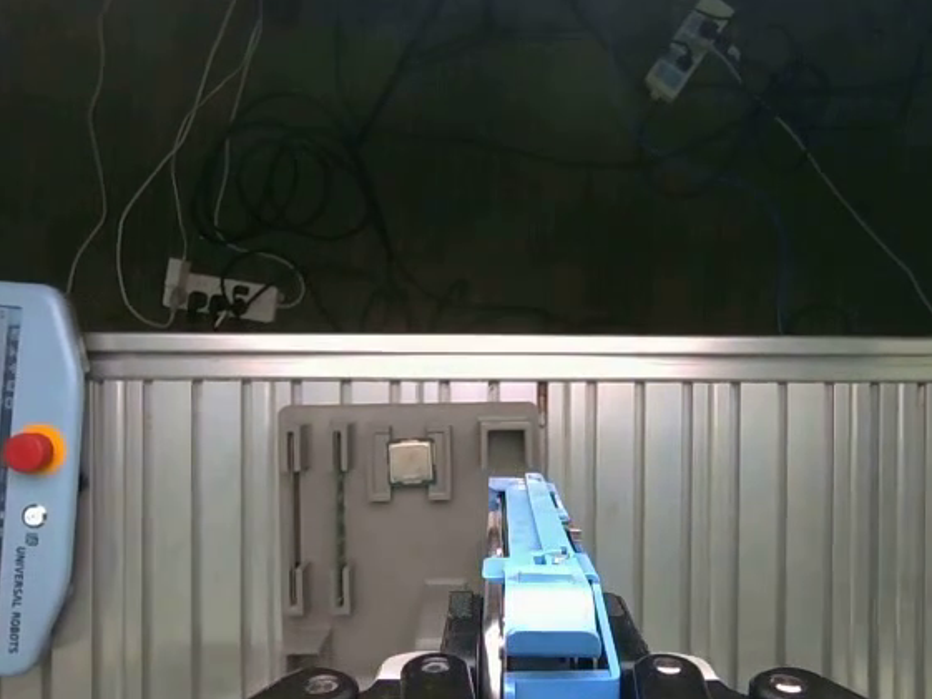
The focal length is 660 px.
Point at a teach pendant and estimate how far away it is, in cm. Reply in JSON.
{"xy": [22, 527], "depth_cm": 48.8}
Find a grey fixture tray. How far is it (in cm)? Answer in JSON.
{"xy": [361, 533], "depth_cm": 52.2}
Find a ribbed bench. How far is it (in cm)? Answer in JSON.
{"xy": [803, 527], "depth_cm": 54.2}
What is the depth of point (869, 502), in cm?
54.5
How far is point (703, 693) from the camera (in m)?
0.106
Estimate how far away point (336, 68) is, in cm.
135.6
